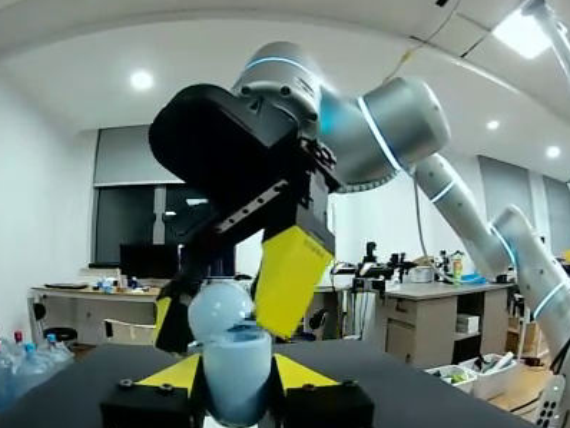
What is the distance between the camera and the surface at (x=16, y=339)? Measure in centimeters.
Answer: 115 cm.
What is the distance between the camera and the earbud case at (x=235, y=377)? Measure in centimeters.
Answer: 9 cm.
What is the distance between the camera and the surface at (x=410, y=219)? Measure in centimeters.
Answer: 326 cm.
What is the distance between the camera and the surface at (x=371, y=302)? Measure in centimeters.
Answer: 252 cm.
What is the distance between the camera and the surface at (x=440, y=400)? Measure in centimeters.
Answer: 34 cm.
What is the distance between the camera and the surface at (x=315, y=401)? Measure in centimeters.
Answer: 7 cm.
